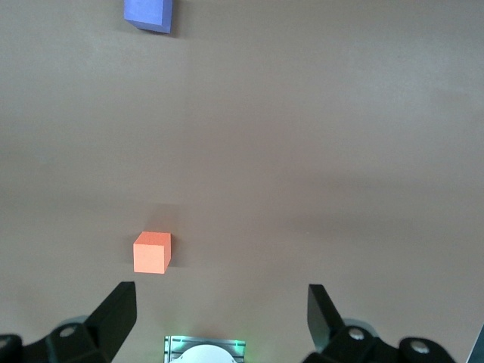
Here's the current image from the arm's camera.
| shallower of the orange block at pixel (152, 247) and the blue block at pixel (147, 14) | blue block |
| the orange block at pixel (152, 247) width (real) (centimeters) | 7.2 |
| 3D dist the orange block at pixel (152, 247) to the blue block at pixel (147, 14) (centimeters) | 40.8 |
